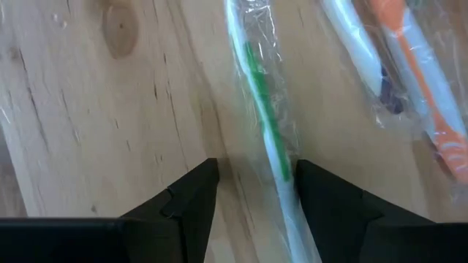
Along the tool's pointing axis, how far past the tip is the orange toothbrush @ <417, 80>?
0.010 metres
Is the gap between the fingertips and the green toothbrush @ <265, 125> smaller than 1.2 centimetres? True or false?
False
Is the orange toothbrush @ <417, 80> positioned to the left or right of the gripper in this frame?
Right
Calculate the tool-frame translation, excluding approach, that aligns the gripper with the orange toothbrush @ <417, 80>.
Right 0.071 metres, then up 0.042 metres
